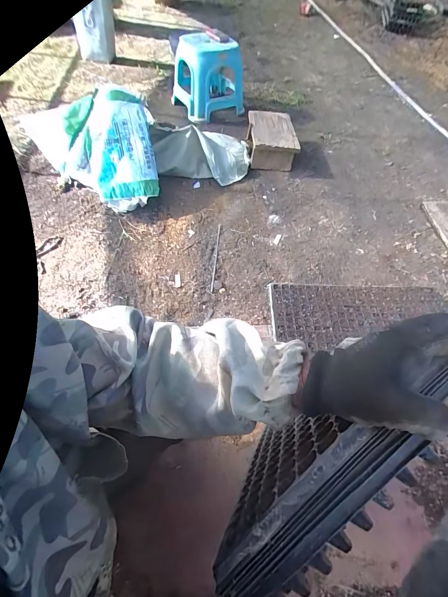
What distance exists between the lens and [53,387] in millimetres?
254

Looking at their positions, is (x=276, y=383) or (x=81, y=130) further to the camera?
(x=81, y=130)

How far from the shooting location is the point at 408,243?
3.927 ft

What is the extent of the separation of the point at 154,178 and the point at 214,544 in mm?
1137

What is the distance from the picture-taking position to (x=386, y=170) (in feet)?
4.93

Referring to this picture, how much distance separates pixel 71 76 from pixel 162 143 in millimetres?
1348

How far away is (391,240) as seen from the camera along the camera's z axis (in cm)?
121.1

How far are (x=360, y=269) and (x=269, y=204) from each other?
0.48 metres

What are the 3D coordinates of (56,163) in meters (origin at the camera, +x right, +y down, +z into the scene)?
(-0.757, -0.611, 1.419)

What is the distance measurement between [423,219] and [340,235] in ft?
1.27

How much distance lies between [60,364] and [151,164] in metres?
1.11

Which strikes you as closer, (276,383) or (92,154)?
(276,383)

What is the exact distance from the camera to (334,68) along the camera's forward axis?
209.7 cm

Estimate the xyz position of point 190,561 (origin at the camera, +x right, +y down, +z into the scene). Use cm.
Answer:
(-6.4, 51.3, 61.0)

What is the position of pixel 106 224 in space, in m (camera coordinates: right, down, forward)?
(-0.449, -0.285, 1.198)

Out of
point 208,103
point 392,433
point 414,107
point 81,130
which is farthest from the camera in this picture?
point 414,107

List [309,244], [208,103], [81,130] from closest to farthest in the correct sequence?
1. [309,244]
2. [81,130]
3. [208,103]

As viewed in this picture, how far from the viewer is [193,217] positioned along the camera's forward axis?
1.25 metres

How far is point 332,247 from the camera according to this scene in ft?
3.88

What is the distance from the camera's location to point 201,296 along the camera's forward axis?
101.8 centimetres

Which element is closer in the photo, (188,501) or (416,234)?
(188,501)

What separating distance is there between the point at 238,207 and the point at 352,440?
1164 millimetres

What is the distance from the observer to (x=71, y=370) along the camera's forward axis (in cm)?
26.3
